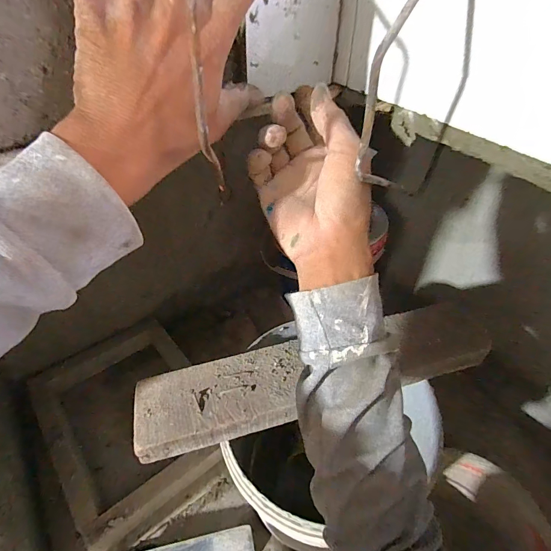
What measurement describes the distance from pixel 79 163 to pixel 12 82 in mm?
81

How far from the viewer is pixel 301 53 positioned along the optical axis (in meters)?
0.295

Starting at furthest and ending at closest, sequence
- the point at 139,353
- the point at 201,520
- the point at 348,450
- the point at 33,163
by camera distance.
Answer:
the point at 139,353 > the point at 201,520 > the point at 348,450 > the point at 33,163

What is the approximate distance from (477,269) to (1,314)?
35.63 inches

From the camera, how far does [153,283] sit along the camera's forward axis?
3.318 ft

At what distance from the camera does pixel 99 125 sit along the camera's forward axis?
0.189 m

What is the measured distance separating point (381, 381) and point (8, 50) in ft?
0.993

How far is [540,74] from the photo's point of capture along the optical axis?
0.197 meters

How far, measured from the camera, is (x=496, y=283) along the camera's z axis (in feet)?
2.598

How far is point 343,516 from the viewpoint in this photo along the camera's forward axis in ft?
0.817

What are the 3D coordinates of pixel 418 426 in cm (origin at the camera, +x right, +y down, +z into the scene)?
(20.9, 22.2, 49.9)

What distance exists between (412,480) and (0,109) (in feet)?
1.190

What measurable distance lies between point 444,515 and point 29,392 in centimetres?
98.6

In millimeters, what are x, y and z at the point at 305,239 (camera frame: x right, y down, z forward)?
(21, -24, 242)

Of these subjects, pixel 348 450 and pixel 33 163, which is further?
pixel 348 450

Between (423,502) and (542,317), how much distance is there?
67.5 cm

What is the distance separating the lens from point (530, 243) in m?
0.712

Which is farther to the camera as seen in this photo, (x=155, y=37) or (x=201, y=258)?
(x=201, y=258)

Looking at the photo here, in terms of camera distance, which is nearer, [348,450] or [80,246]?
[80,246]

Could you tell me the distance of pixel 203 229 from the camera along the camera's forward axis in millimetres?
1024

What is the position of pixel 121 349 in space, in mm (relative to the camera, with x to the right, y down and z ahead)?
(-439, 214, 970)

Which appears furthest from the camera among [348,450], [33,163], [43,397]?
[43,397]

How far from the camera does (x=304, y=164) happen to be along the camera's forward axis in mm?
281
